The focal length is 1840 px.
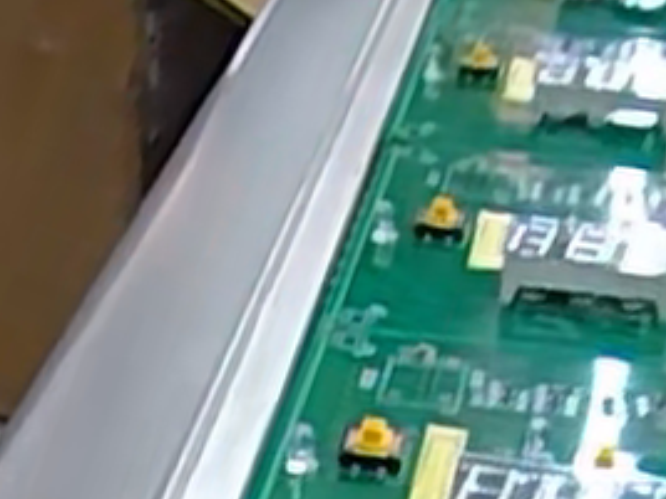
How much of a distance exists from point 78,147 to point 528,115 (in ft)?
0.86

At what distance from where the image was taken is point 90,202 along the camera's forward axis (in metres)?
0.75

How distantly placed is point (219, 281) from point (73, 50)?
0.373ft

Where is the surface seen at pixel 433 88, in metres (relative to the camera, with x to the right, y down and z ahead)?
(0.029, -0.047, 0.540)

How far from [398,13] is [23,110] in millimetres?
206

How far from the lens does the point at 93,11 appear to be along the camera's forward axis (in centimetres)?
67.8

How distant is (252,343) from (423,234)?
79 millimetres

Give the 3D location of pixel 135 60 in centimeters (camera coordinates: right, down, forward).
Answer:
(-7.5, -7.1, 69.7)

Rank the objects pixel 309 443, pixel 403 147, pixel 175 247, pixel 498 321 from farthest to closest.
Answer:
1. pixel 175 247
2. pixel 403 147
3. pixel 498 321
4. pixel 309 443

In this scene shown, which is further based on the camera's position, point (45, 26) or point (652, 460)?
point (45, 26)

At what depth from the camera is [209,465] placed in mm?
346

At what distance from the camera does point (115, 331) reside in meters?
0.69

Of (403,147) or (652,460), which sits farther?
(403,147)

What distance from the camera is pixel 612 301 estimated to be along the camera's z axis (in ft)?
1.36

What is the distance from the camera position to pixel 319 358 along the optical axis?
0.39 meters

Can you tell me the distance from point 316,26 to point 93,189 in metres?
0.19

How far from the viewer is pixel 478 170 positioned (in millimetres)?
482

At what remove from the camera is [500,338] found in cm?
40.5

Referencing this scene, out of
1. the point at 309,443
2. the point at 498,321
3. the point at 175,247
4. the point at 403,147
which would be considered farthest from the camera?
the point at 175,247

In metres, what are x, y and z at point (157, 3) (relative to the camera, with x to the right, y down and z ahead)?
(-0.066, -0.093, 0.696)

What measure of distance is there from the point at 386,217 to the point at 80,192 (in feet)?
1.06

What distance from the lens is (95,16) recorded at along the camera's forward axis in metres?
0.68
